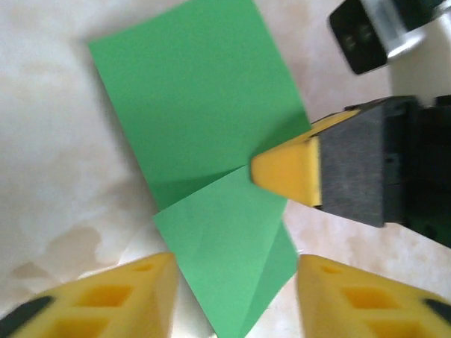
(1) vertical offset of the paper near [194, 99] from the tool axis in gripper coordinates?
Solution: You'd move 0.03 m up.
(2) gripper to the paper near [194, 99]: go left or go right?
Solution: I'd say left.
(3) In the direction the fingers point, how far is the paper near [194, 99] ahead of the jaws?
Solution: Still 0.09 m.
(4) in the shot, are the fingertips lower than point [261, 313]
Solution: No.
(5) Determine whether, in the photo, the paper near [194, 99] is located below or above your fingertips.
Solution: The paper near [194, 99] appears above the fingertips in the photo.
